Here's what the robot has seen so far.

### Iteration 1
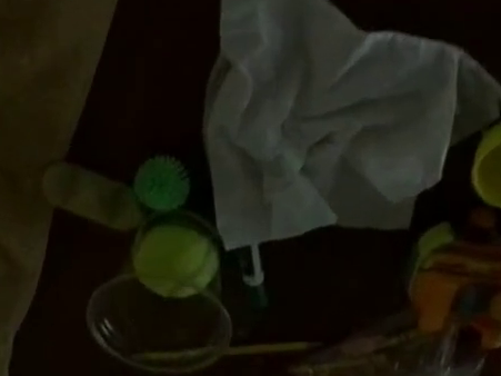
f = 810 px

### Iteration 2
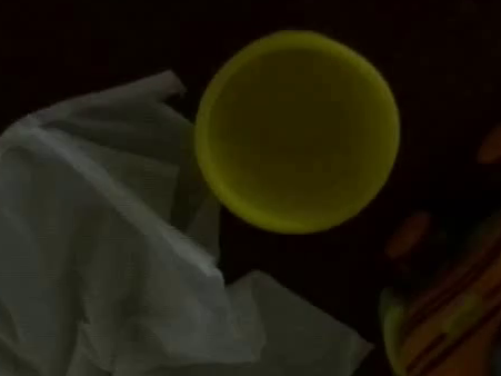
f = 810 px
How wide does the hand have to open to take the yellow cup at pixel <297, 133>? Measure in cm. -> Approximately 5.9 cm
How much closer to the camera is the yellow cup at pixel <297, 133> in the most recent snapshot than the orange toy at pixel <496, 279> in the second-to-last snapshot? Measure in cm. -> 29.8 cm
